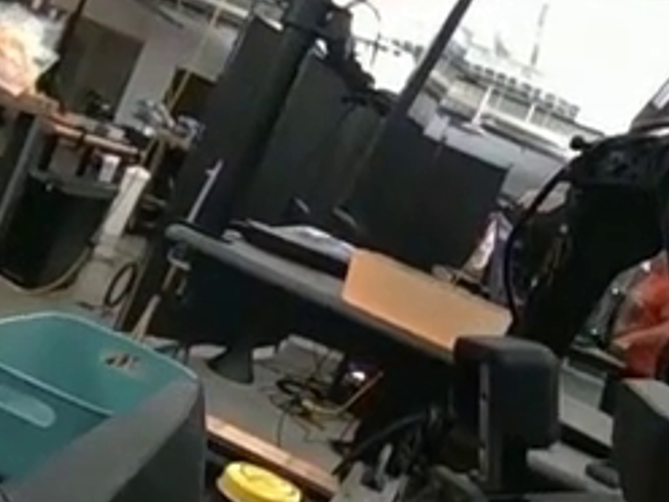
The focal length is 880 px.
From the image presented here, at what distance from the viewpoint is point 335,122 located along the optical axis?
1.64 m

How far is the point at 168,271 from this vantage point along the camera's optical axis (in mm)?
1269

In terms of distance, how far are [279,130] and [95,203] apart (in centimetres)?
348.3

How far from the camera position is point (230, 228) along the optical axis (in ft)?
4.46

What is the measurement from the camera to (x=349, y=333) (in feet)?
3.77

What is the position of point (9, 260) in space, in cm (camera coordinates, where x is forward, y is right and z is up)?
(447.5, -166.7, -5.0)

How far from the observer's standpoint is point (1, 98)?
3.06 meters

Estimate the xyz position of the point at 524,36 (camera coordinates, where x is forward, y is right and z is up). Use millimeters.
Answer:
(4310, 936, 1054)

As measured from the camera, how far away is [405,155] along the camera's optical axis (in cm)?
186.9

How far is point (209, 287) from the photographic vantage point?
1232 mm

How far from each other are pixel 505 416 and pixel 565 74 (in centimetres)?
426.0

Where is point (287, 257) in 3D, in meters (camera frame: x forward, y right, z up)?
(1.405, -0.075, -0.011)

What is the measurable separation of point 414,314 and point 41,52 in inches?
100.51

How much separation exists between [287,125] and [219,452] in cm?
77.6

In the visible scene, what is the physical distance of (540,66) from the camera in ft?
14.28

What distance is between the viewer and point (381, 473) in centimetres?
86.1

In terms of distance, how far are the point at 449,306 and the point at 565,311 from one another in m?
0.49
